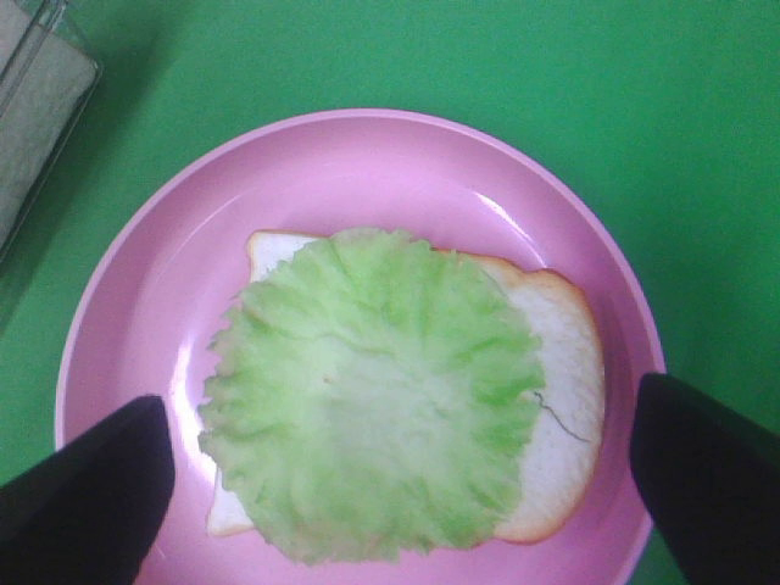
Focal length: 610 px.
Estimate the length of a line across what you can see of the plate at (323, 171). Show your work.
Real size ≈ 20.2 cm
Opposite edges: (66, 347), (659, 347)
Size in pixels = 659 - 66 = 593 px
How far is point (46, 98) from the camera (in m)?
0.241
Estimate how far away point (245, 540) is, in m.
0.224
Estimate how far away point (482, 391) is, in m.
0.211
